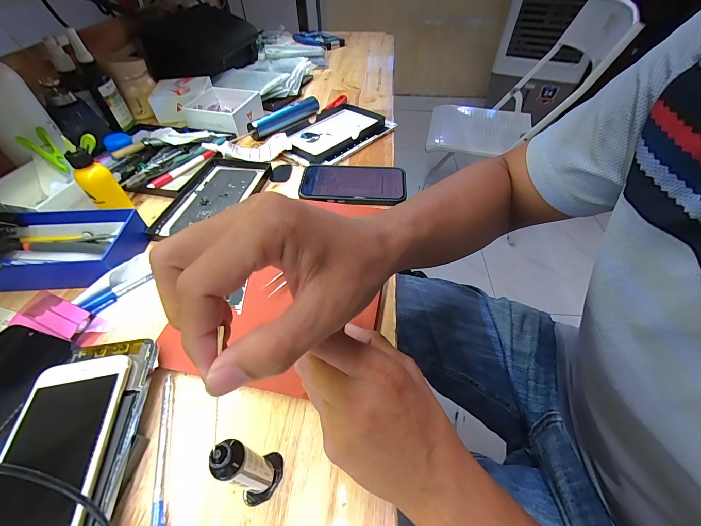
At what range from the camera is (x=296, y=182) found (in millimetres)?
448

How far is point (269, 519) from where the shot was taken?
196 millimetres

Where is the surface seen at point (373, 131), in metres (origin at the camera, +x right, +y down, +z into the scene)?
(0.040, -0.230, 0.518)

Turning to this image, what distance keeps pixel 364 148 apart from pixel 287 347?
0.444 metres

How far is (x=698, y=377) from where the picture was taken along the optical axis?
0.677 feet

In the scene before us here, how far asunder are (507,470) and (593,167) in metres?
0.330

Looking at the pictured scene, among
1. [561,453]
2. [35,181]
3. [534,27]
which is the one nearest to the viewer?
[561,453]

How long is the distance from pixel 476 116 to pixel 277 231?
4.152 feet

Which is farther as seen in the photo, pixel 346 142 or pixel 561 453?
pixel 346 142

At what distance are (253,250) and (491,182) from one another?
0.863 feet

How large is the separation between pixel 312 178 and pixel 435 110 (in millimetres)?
1019

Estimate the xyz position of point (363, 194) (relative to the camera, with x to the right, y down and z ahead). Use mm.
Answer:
(17, -94, 408)

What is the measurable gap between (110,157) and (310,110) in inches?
13.37

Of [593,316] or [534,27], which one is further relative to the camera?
[534,27]

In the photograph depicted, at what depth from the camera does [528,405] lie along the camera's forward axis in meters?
0.382

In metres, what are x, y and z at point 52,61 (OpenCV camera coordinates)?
(-0.452, -0.306, 0.450)

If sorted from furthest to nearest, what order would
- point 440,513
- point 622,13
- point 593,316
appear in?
1. point 622,13
2. point 593,316
3. point 440,513

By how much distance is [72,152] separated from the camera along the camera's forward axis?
32.2cm

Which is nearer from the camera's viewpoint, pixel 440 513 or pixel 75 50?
pixel 440 513

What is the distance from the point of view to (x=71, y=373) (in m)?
0.229

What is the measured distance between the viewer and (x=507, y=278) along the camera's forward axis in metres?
1.122

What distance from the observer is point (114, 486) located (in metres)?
0.192

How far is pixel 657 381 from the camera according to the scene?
0.230m
